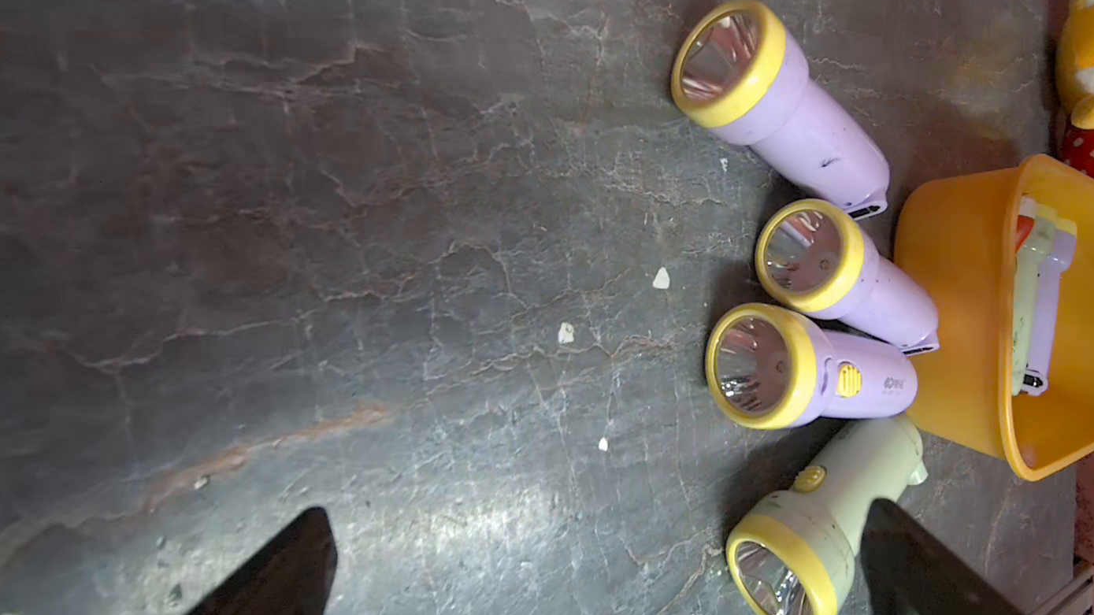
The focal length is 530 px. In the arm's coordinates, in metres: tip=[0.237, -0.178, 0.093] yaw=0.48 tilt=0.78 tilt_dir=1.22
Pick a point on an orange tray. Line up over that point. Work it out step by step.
Orange tray: pixel (944, 286)
Going straight down, the gripper lands at: (437, 413)
Error right in the picture ≈ 0.263 m
Error up in the picture ≈ 0.027 m
Picture right, in the arm's axes = (cos(yaw), sin(yaw)) = (cos(0.48), sin(0.48)) = (0.887, 0.462)
Picture up, in the arm's axes = (-sin(yaw), cos(yaw)) = (-0.462, 0.887)
Move = error right * picture right + error up * picture up = 0.263 * (0.887, 0.462) + 0.027 * (-0.462, 0.887) = (0.221, 0.145) m
Goal = tip + move = (0.237, -0.178) + (0.221, 0.145) = (0.458, -0.033) m
Distance to move = sqrt(0.221^2 + 0.145^2) = 0.264 m
Lined up to begin with (within 0.02 m)? 0.264 >= 0.02, so no
